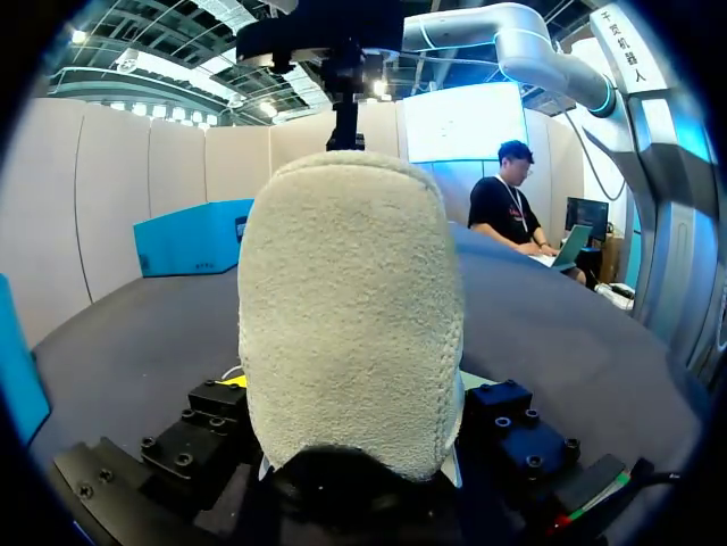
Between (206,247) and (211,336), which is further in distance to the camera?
(206,247)

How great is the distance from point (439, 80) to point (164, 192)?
430.9 cm

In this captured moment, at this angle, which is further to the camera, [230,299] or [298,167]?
[230,299]

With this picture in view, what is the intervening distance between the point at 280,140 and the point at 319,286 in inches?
118.27

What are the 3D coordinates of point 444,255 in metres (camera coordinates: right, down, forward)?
(0.018, -0.005, 0.050)

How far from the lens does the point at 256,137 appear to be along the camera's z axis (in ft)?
7.414

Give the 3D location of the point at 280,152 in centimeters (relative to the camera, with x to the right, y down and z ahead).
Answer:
(-95.3, -147.3, 243.6)

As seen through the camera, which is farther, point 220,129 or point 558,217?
point 220,129

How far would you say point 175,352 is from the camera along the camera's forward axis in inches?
6.81

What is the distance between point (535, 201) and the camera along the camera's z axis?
1.797 m

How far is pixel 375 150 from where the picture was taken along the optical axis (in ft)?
6.954

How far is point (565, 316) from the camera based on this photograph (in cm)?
19.7

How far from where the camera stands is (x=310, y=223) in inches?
1.88

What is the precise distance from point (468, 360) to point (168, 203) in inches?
96.13

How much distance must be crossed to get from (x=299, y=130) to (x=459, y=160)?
5.845 feet

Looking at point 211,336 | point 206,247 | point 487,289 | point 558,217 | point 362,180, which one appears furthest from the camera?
point 558,217

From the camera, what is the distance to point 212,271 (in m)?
0.414

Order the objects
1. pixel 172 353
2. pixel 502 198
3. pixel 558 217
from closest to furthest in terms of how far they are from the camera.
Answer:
pixel 172 353
pixel 502 198
pixel 558 217

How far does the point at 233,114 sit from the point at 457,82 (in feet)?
16.261

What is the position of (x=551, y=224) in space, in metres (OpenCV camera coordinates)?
(1.905, -0.539, 1.806)

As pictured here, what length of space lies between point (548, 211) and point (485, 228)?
142.0 cm

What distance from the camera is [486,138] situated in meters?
1.386

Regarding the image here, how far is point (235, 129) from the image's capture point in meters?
2.054
